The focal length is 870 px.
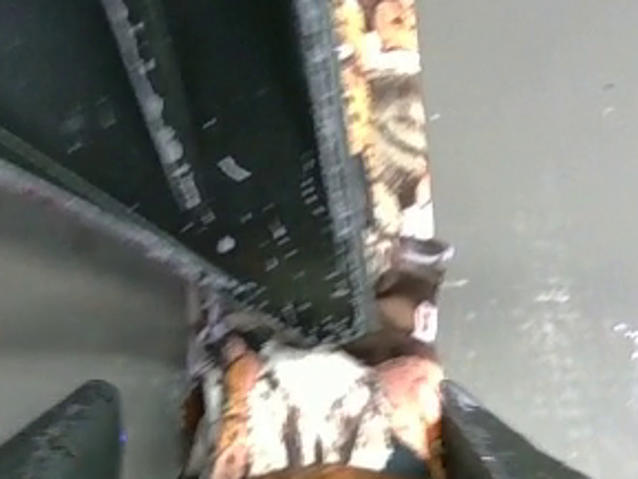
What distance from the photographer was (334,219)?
125 millimetres

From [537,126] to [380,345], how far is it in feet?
0.22

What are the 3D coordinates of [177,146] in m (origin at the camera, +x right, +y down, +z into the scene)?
(-0.019, -0.013, 0.118)

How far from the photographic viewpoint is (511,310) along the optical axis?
0.16m

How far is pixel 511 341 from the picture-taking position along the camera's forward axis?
0.529ft

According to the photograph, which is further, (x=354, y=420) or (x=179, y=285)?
(x=179, y=285)

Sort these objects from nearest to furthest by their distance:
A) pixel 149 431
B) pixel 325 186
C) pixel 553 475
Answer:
pixel 553 475 < pixel 325 186 < pixel 149 431

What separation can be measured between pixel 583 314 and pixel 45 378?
0.328 feet

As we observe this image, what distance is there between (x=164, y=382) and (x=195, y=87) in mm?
61

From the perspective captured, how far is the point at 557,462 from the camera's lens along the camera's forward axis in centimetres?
10.5

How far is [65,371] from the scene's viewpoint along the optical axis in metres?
0.15

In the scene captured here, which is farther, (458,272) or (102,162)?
(458,272)

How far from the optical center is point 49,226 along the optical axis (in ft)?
0.53

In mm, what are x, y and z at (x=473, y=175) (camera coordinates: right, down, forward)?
(30, -12, 173)

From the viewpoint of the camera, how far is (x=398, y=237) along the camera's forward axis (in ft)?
0.51

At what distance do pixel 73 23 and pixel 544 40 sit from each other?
111mm

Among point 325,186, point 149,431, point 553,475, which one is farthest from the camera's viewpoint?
point 149,431

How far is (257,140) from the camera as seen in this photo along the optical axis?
0.386 ft

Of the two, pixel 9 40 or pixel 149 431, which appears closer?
pixel 9 40

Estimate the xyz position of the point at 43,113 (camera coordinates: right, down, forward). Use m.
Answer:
(-0.037, -0.017, 0.115)

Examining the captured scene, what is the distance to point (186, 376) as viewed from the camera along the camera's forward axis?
150mm

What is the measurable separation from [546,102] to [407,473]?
0.294 ft
